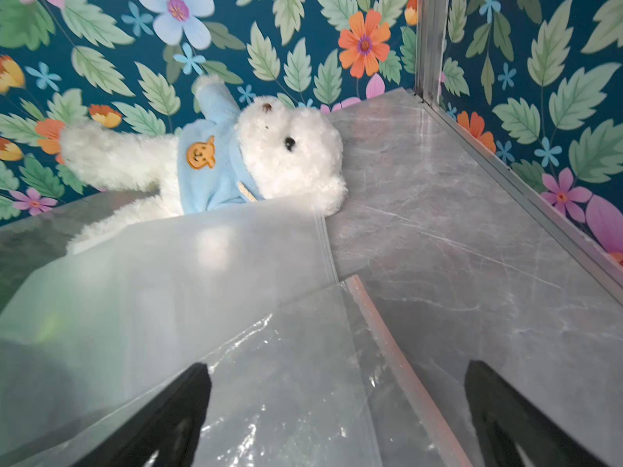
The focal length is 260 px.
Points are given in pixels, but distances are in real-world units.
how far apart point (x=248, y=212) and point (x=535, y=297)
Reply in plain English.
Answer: I get 0.264 m.
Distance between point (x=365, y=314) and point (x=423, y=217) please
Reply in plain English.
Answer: Estimated: 0.121 m.
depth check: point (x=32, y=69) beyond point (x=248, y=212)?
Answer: Yes.
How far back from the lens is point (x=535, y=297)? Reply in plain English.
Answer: Close to 0.201 m.
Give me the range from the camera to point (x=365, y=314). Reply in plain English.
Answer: Close to 0.231 m.
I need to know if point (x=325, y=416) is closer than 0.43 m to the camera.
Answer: Yes.
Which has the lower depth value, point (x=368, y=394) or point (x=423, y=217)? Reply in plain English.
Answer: Point (x=368, y=394) is closer.
